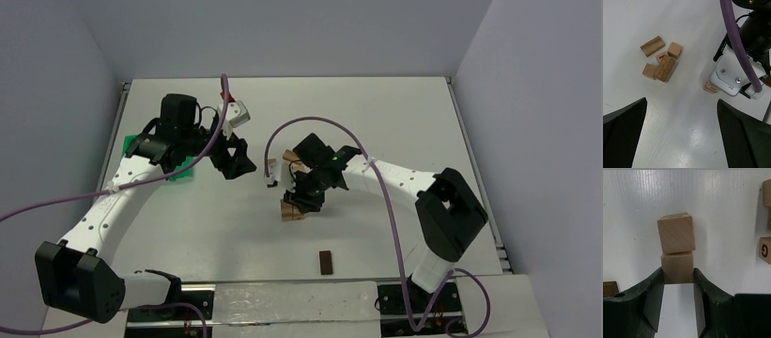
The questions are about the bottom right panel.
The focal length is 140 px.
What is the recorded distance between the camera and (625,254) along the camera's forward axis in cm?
20.2

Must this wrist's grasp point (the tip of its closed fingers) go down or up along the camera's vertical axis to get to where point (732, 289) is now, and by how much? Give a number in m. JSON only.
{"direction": "down", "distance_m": 0.040}

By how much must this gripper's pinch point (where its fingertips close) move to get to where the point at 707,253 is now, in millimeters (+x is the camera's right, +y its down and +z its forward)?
(39, -18, 53)

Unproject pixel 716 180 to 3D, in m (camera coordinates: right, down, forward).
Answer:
(0.036, -0.092, 0.170)

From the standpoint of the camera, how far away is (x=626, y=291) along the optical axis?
82 mm

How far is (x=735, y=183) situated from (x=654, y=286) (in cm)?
15.7

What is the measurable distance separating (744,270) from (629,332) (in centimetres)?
18.8

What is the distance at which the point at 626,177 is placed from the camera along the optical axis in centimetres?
16.8

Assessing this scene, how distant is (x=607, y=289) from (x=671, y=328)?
0.131 m

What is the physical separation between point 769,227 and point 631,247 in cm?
19.6

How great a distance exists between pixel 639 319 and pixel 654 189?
158 mm

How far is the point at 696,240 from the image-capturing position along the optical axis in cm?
19.5

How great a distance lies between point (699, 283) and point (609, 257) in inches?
6.45

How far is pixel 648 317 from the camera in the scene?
0.262 ft

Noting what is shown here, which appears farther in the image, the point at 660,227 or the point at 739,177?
the point at 739,177

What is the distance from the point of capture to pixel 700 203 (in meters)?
0.179

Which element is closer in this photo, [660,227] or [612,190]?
[660,227]

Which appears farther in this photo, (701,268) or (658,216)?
(701,268)

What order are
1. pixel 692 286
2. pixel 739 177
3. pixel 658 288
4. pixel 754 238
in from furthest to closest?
pixel 692 286 > pixel 754 238 > pixel 739 177 > pixel 658 288

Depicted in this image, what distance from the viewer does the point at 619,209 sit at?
181 mm

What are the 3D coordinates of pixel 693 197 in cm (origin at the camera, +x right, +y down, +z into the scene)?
(0.8, -7.3, 17.7)

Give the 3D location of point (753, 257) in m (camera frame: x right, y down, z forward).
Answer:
(0.098, 0.005, 0.204)

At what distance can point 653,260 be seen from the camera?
20.5cm

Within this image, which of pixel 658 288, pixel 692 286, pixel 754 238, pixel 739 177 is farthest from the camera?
pixel 692 286

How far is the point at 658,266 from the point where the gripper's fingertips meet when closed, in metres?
0.069

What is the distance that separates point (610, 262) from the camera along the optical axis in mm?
206

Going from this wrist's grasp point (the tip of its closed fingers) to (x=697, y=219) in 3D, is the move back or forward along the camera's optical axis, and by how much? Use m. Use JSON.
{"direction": "forward", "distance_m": 0.037}
